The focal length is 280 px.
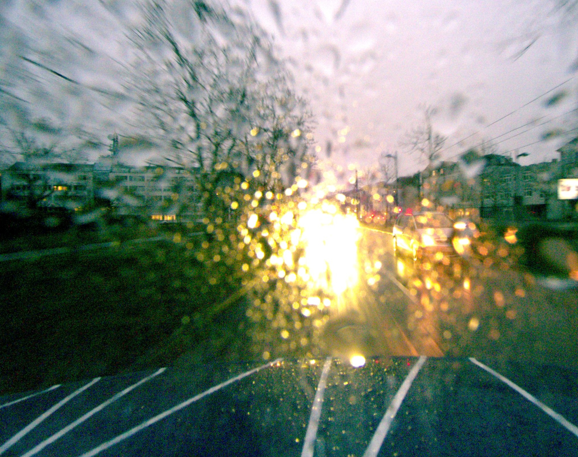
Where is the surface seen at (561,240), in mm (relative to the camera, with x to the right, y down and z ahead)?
(13407, 632, 11798)

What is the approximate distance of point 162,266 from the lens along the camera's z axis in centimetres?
971

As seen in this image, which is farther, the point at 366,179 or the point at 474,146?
the point at 366,179

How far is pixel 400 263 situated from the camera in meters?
8.75

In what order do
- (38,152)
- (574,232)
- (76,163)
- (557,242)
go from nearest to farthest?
(557,242) < (574,232) < (38,152) < (76,163)

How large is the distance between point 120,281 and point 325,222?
12.6 m

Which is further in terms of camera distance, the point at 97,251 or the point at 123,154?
the point at 97,251

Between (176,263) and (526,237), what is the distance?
56.8 feet

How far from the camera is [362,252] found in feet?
39.4

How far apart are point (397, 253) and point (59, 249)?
54.2ft

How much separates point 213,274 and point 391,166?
22.3 m

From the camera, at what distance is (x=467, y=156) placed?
25888 mm

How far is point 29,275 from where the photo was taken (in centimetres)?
926

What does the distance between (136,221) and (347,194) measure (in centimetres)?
4025

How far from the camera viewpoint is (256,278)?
733 centimetres

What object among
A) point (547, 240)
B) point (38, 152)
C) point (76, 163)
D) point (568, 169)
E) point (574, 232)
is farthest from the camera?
point (568, 169)

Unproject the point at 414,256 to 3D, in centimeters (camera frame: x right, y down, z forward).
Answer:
(425, 94, 887)

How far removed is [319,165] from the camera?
31445 mm

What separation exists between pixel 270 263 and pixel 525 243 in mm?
11648

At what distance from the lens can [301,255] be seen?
1244 centimetres

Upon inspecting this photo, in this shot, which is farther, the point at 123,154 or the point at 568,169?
the point at 568,169

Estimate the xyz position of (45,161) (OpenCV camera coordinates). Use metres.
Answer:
(-26.35, -7.53, 35.03)

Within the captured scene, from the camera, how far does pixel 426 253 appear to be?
8567 mm
